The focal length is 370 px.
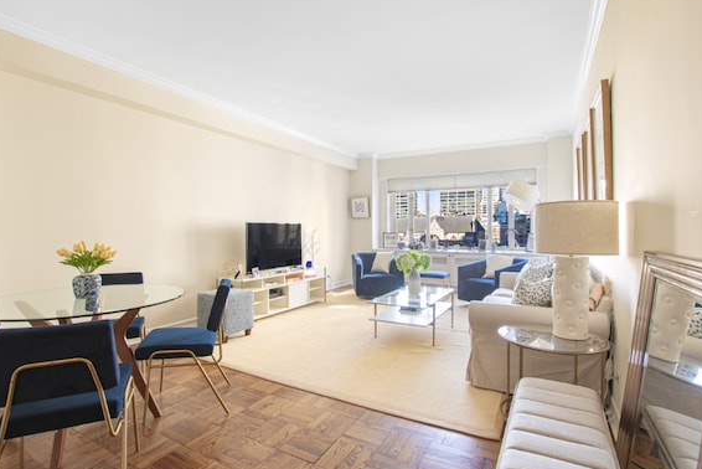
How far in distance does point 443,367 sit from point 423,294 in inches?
53.8

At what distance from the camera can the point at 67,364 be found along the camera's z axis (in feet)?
5.10

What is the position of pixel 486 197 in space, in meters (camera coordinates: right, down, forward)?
(2.49, -0.68, 6.78)

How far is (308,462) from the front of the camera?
77.2 inches

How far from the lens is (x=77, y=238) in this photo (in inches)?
133

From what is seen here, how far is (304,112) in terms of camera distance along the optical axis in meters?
4.90

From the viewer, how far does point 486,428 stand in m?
2.24

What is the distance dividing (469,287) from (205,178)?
3.96 meters

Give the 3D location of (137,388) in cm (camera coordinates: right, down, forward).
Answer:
(-150, 108, 262)

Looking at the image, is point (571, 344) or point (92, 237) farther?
point (92, 237)

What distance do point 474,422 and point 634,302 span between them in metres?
1.14

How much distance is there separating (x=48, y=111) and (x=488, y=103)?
182 inches

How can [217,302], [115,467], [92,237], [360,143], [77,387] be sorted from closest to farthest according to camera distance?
[77,387] < [115,467] < [217,302] < [92,237] < [360,143]

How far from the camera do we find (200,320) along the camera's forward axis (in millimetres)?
3973

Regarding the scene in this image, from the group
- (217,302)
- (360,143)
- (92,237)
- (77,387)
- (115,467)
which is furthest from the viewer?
(360,143)

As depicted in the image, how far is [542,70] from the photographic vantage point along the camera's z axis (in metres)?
3.69

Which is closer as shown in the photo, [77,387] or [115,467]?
[77,387]

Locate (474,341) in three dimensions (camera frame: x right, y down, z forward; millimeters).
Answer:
(925, 801, 2798)

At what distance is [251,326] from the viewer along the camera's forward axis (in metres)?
4.22

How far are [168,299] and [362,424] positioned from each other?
4.61 ft

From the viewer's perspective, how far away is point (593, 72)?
10.3ft

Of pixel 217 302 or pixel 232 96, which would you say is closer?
pixel 217 302

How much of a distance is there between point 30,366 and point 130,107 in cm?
310
